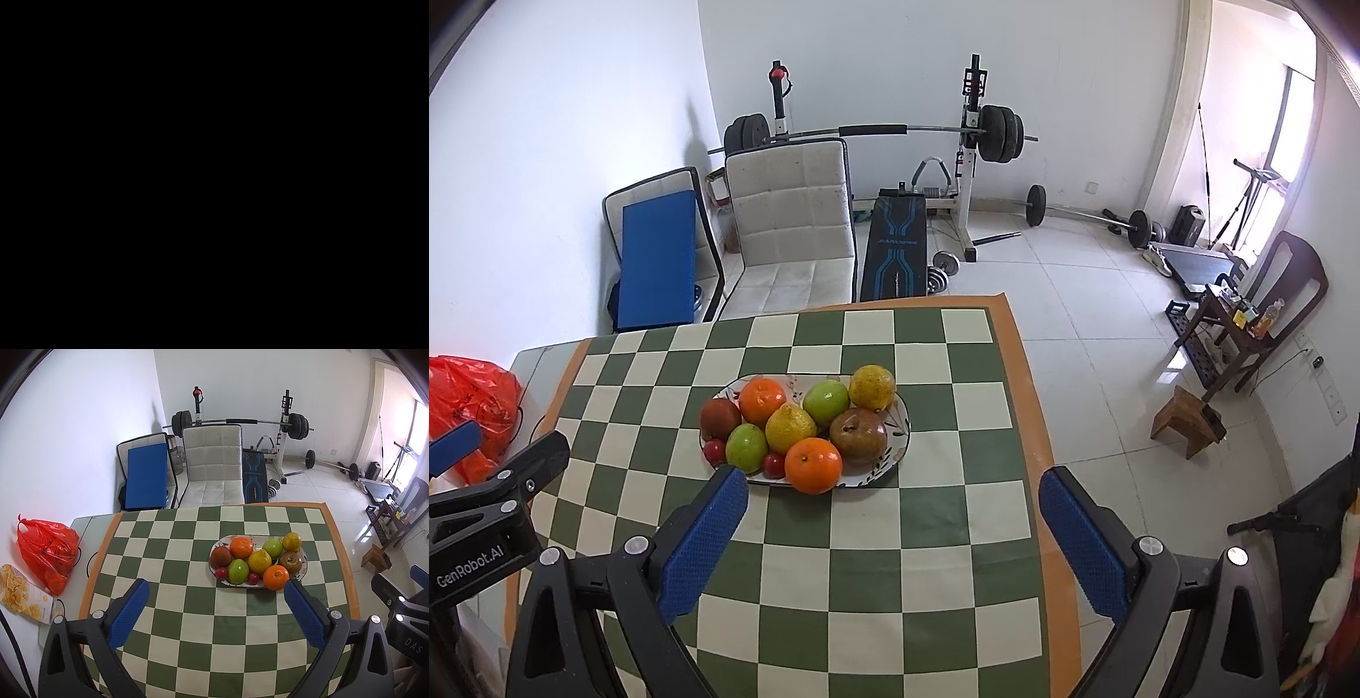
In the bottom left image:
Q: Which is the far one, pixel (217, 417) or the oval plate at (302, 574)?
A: Pixel (217, 417).
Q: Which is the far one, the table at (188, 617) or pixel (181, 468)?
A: Pixel (181, 468).
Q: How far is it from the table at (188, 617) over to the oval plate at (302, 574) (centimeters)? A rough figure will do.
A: They're about 32 cm apart.
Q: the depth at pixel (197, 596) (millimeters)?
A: 402 mm or so.
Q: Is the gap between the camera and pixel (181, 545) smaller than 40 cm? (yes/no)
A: no
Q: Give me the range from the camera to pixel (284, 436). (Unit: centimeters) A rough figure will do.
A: Its depth is about 159 cm.
